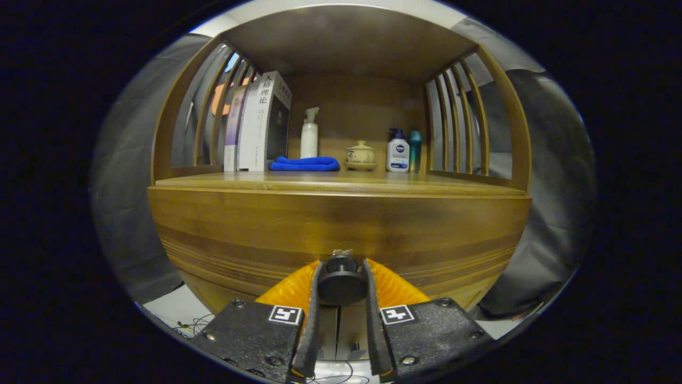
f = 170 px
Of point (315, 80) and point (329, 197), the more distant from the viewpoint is point (315, 80).
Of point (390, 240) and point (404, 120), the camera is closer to point (390, 240).
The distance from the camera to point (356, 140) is 53.8 centimetres.
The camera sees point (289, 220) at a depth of 13.0 centimetres.
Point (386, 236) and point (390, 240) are 0.6 centimetres apart.
